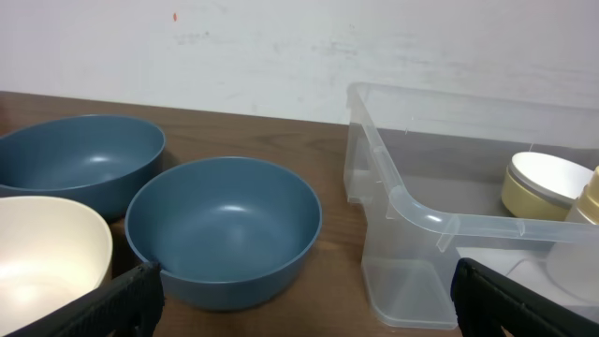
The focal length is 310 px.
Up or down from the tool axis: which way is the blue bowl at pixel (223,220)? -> Down.
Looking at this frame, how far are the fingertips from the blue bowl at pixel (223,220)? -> Approximately 26.3 cm.
